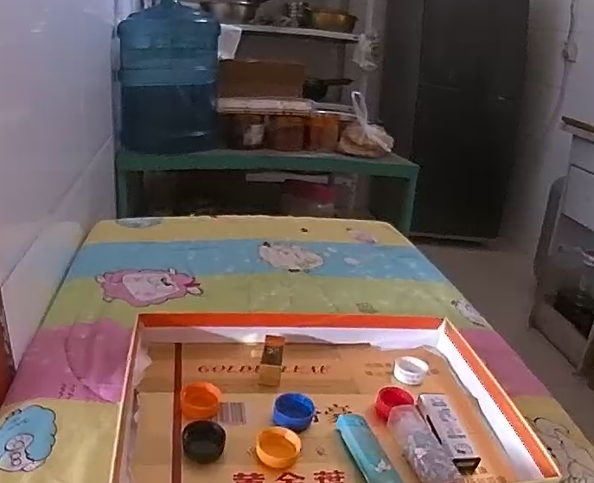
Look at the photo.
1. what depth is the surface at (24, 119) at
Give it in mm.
483 mm.
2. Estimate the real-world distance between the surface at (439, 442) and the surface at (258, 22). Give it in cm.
229.6 cm.
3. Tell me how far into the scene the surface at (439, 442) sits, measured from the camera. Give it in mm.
374 mm.
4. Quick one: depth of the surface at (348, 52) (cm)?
252.5 cm.
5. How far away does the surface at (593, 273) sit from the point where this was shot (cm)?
162.8 cm.
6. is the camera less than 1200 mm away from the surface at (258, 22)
No.
